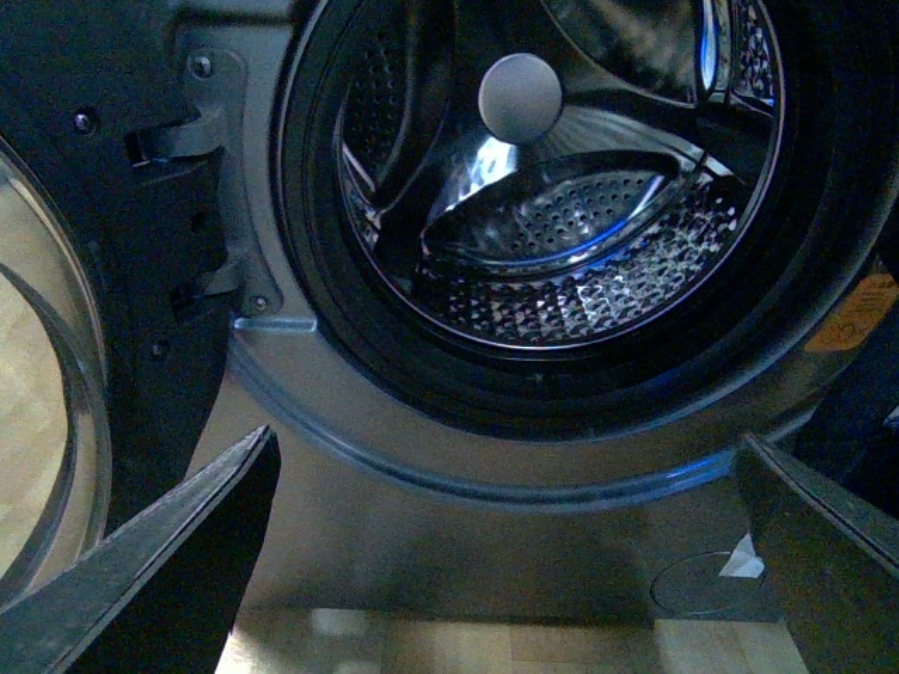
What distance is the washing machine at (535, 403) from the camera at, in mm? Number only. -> 481
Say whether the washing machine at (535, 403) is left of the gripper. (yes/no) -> No
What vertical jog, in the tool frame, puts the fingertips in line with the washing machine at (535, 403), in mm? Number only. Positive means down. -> 217
